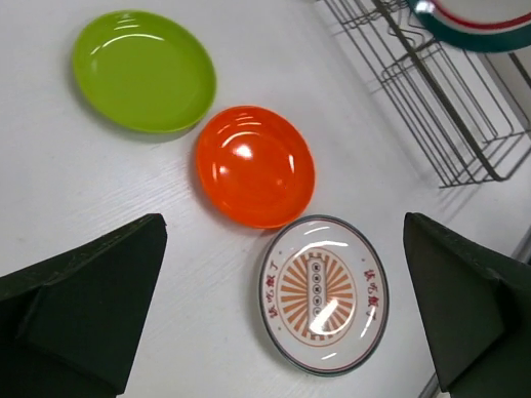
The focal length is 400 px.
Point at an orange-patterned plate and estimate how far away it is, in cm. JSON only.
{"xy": [325, 300], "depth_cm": 46.9}
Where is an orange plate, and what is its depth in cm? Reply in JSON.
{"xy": [254, 161], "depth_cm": 47.5}
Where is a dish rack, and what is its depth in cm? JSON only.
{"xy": [480, 106], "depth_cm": 76.8}
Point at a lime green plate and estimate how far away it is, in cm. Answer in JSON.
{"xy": [145, 72], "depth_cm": 44.2}
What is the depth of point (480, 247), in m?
0.105
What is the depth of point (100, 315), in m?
0.102
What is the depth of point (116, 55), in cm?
43.1
